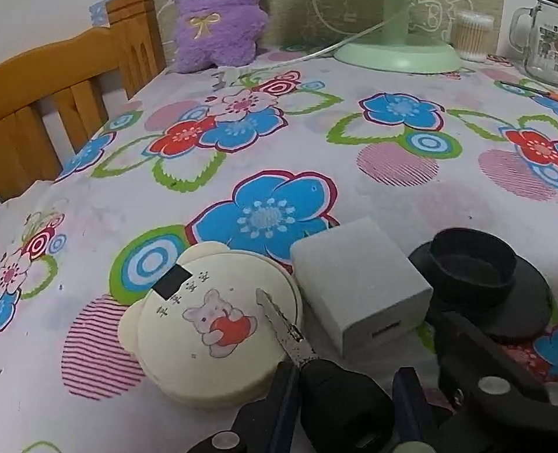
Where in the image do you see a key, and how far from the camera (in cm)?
(345,414), 9.6 cm

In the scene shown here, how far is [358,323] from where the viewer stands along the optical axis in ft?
0.377

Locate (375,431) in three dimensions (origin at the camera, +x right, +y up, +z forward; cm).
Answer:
(2.8, -6.3, 9.5)

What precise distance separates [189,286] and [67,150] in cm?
67.1

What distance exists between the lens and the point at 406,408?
7.8cm

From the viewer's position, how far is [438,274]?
13.3 centimetres

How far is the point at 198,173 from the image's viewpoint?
244 mm

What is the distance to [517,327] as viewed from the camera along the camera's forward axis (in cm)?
11.9

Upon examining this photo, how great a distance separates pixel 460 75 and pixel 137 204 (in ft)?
1.249

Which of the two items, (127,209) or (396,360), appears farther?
(127,209)

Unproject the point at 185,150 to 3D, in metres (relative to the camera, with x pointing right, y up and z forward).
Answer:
(-0.075, 0.061, 0.274)

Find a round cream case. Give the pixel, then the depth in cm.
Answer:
(217,330), 13.6 cm

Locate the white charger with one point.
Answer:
(362,277)

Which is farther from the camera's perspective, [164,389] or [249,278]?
[249,278]

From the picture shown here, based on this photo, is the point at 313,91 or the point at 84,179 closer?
the point at 84,179

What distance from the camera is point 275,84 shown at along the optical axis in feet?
1.211

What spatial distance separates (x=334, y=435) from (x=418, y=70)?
40.0 centimetres

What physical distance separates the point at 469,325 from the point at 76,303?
18.4cm

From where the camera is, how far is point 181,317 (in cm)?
14.3

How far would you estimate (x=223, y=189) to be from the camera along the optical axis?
22.3 cm
